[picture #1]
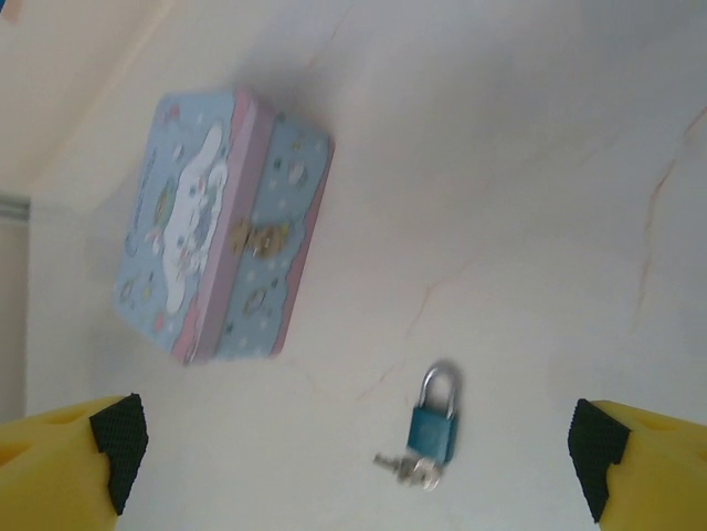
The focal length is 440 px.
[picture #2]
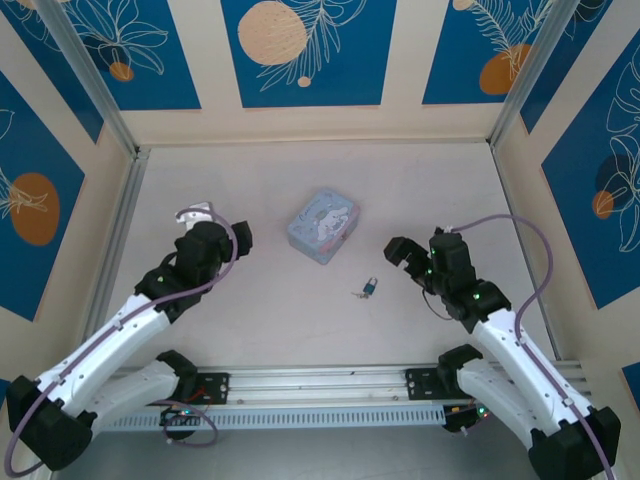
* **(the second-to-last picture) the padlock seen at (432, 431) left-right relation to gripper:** right
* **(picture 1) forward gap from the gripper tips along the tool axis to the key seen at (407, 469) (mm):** 97
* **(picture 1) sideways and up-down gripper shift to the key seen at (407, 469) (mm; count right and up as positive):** [+29, -140]
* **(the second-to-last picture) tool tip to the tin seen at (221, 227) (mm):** 192
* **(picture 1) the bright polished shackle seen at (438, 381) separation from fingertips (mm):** 157
